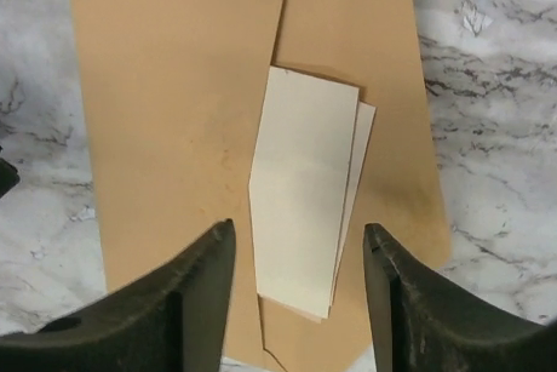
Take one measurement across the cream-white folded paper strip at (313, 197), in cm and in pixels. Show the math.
True span ≈ 4.5 cm
Endpoints: (249, 182), (352, 206)
Span in pixels = √((352 - 249)² + (206 - 182)²) = 106 px
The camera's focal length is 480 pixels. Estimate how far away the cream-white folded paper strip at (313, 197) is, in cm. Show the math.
Depth = focal length · true span / span in pixels = 480 · 4.5 / 106 = 20.4 cm
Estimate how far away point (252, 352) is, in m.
0.249
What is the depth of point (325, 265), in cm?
21.2
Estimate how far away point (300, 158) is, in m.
0.193
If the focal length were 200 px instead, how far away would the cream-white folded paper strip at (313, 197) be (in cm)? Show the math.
Depth = focal length · true span / span in pixels = 200 · 4.5 / 106 = 8.5 cm
